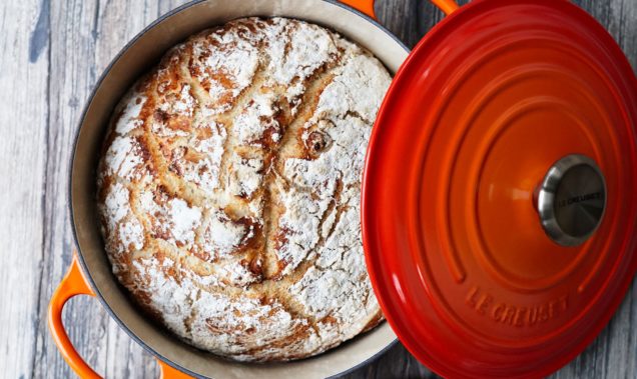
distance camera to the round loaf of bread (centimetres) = 62
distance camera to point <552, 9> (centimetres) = 58
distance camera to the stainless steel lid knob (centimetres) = 55
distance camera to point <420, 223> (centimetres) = 56
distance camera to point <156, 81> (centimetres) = 65
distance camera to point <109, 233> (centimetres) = 66
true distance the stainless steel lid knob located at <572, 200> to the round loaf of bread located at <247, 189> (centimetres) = 20
